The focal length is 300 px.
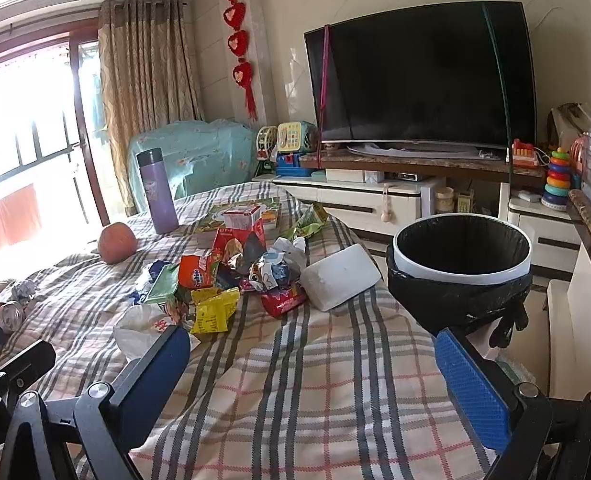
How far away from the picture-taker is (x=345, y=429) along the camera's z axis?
7.07 inches

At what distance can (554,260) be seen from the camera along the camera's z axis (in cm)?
83.2

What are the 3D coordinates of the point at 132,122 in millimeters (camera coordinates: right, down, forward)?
(-1410, -1005, 2103)

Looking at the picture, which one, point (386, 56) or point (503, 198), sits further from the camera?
point (386, 56)

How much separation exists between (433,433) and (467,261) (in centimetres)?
35.6

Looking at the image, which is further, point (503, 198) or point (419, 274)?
point (503, 198)

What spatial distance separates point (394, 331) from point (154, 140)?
230.1 centimetres

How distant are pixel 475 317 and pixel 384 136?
133.8 centimetres

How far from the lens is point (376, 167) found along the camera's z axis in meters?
1.326

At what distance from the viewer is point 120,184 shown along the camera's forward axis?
6.980ft

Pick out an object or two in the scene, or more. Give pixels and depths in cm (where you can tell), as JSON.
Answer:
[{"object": "white box", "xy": [340, 275], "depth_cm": 30.7}, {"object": "TV", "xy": [424, 82], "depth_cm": 113.2}, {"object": "black liner", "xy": [462, 268]}]

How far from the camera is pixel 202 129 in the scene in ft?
6.731

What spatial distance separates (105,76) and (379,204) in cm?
234.1

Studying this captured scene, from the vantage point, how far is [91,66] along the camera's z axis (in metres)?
1.769

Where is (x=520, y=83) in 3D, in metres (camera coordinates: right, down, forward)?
(0.913, -0.651, 0.812)

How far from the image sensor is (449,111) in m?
1.121

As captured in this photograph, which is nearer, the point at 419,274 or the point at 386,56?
the point at 419,274

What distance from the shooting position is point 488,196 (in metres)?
1.199
